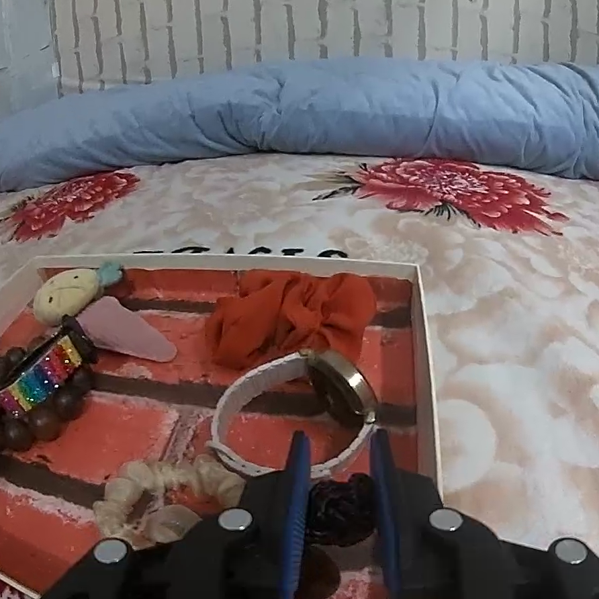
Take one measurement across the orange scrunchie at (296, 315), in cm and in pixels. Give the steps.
Actual size ≈ 9.5 cm
Edges: (205, 322), (370, 322)
Apparent size = 370 - 205 = 165 px
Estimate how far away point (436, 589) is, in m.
0.062
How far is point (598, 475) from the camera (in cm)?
16.3
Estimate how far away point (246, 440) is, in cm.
19.6
